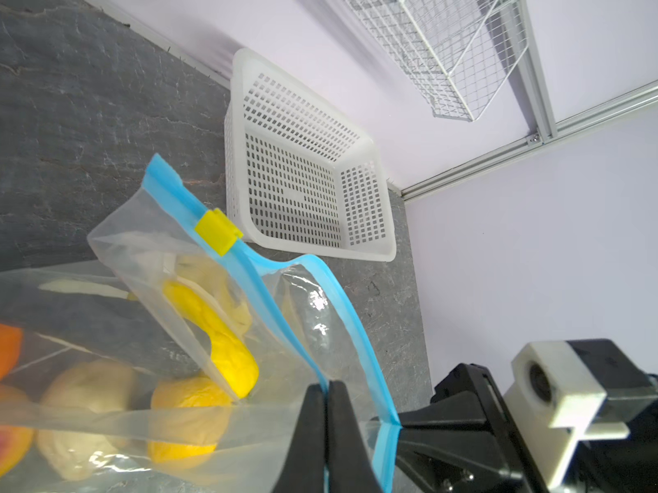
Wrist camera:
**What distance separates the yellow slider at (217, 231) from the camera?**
About 9.7 cm from the camera.

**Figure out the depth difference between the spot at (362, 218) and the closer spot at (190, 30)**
18.4 cm more distance.

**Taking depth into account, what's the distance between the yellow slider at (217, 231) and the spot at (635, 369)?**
I'd say 20.5 cm.

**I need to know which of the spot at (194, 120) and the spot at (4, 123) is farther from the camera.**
The spot at (194, 120) is the farther one.

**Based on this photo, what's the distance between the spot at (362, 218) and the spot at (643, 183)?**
About 60.3 cm.

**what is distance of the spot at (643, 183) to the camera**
The camera is 61.1 cm from the spot at (643, 183).

